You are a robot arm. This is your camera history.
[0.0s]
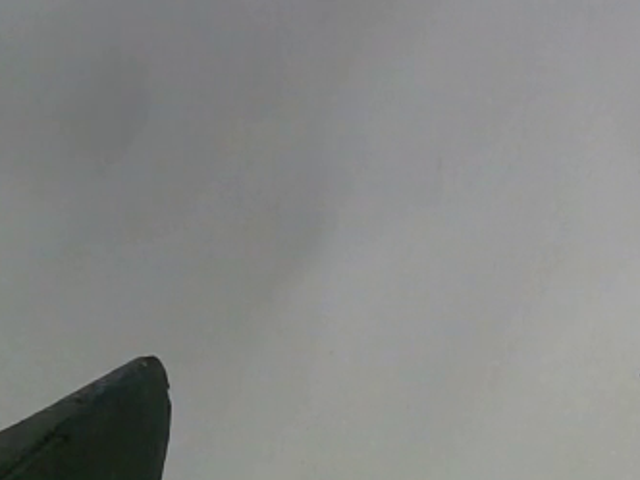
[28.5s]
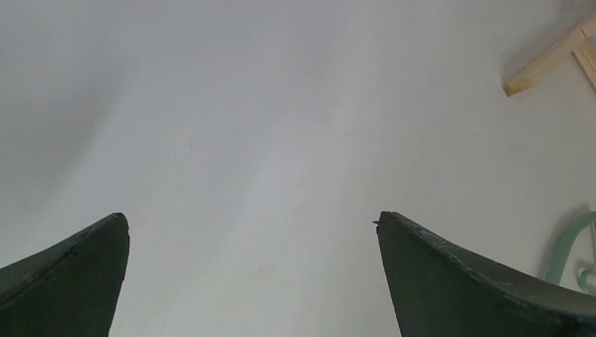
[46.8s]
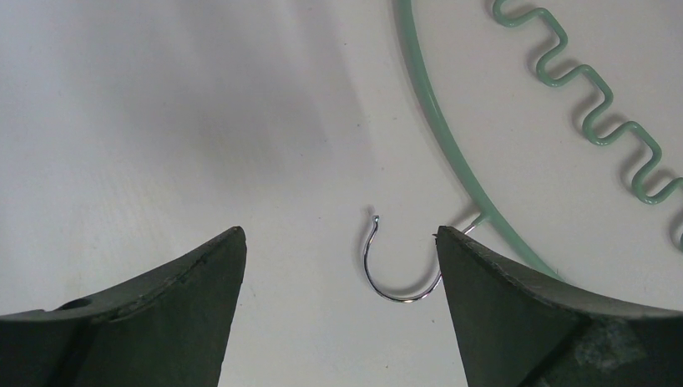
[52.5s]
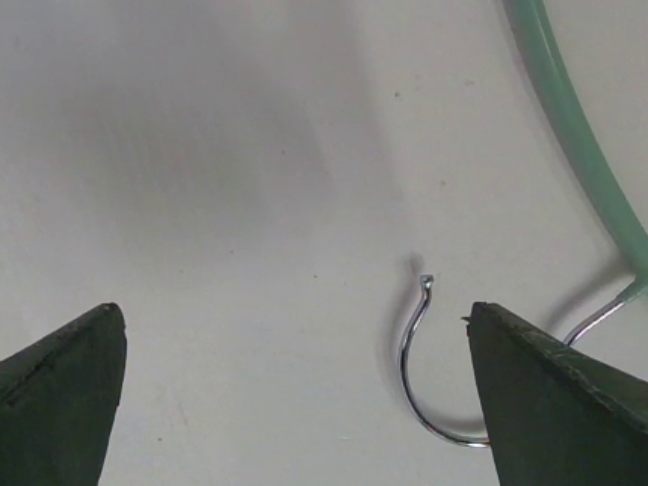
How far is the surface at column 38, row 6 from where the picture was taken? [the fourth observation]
Approx. 198 millimetres
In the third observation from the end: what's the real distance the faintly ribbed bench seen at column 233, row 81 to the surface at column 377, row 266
Approx. 155 millimetres
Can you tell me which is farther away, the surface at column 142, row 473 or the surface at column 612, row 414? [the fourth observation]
The surface at column 142, row 473
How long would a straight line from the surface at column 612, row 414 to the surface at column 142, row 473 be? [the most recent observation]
Approx. 149 millimetres
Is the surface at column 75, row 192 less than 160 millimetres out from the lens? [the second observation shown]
No
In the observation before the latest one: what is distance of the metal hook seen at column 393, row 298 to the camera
Approx. 212 millimetres
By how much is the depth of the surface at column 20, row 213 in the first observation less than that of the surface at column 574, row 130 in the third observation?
35 millimetres
